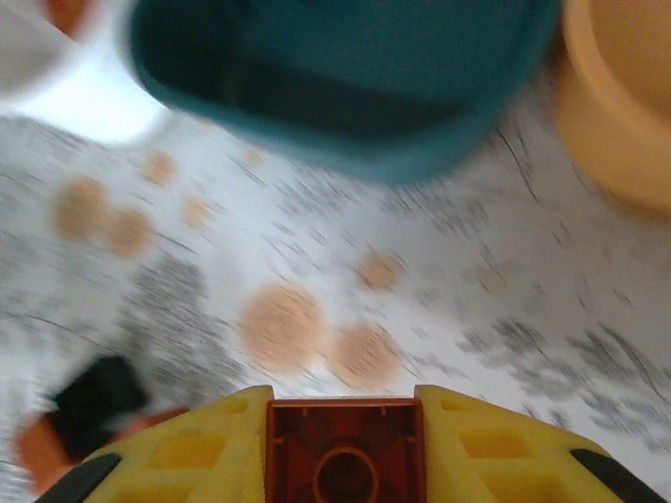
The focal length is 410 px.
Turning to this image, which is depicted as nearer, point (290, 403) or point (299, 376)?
point (290, 403)

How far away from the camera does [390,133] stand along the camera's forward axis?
192 millimetres

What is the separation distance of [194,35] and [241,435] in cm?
19.0

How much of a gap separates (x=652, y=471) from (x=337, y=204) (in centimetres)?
16.1

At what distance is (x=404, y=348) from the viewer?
0.18 meters

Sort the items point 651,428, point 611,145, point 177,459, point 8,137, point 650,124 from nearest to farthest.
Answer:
point 177,459
point 650,124
point 611,145
point 651,428
point 8,137

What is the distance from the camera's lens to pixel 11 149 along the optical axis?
26.4 cm

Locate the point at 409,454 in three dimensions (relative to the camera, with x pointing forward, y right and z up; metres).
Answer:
(0.082, 0.014, -0.041)

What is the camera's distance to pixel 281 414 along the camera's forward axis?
3.31 inches

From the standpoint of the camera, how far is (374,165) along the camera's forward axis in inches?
5.02

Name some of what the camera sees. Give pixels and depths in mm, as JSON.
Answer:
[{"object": "brown-orange brick", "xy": [344, 452], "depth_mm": 81}]

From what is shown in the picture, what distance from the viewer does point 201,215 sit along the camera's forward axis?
0.708ft

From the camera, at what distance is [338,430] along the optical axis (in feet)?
0.27

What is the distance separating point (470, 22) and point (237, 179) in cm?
13.7

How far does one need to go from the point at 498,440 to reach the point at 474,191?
129 millimetres

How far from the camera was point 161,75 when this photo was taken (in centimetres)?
16.7

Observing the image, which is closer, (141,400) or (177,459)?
(177,459)

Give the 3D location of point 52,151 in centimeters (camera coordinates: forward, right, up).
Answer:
(25.4, -17.9, 6.3)
